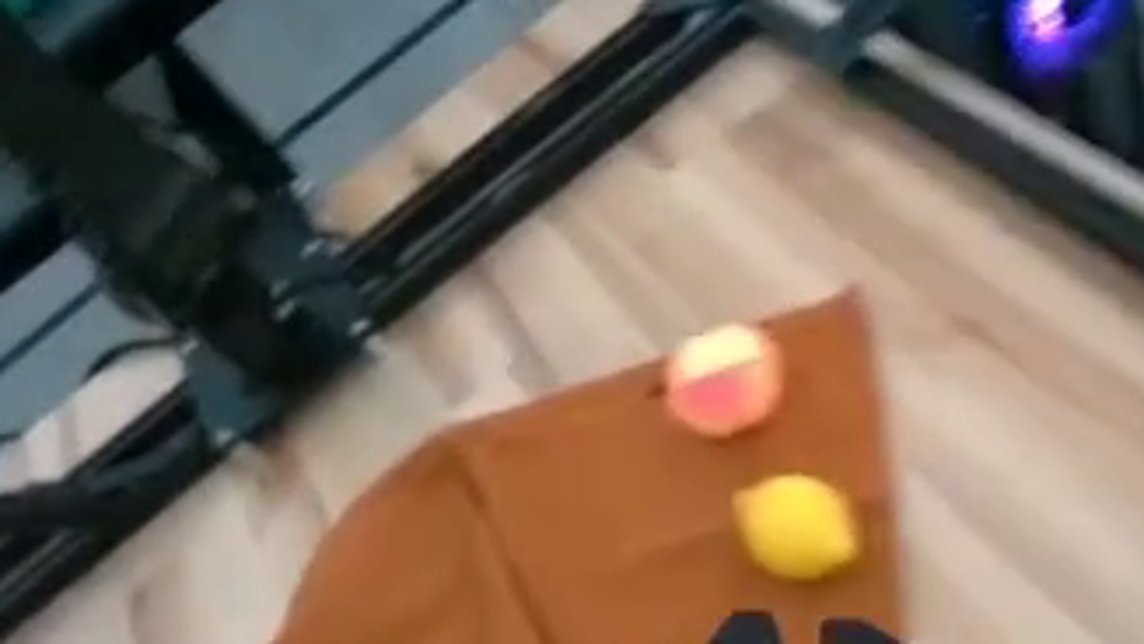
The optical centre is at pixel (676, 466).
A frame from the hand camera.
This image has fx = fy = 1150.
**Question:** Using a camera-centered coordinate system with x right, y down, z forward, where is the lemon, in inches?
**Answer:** [2.1, 0.7, 18.6]

